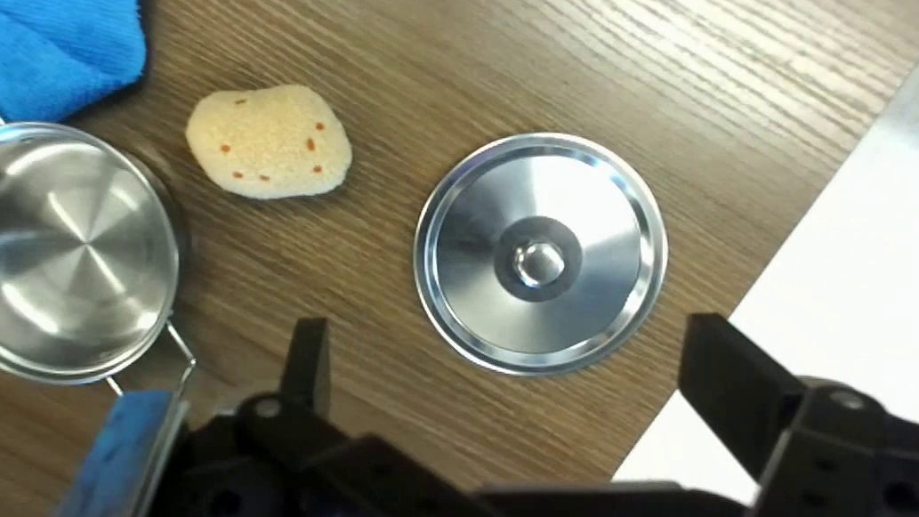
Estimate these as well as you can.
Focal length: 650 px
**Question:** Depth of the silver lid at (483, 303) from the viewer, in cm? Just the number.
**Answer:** 27.1

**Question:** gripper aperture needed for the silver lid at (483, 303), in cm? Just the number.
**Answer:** 10.2

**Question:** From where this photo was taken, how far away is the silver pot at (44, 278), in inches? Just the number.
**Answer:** 10.5

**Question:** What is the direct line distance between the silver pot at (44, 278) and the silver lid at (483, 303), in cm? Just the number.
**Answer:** 18.0

